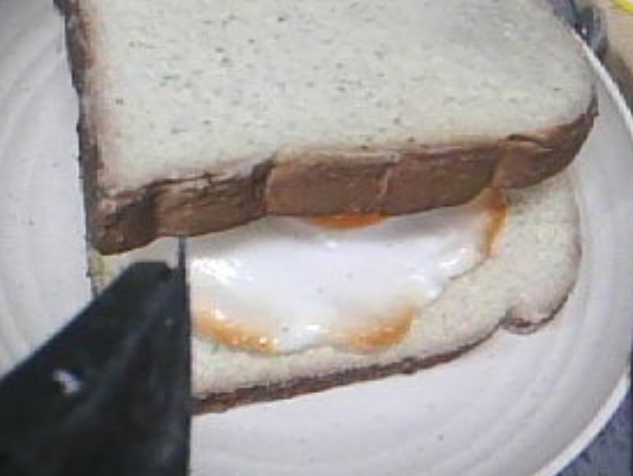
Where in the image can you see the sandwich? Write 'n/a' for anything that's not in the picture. x=360, y=289
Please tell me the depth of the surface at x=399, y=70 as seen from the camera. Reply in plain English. About 30.0 centimeters.
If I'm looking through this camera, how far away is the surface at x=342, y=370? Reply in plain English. Close to 28.8 centimeters.
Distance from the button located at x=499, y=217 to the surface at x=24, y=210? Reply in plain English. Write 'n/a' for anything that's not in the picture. n/a
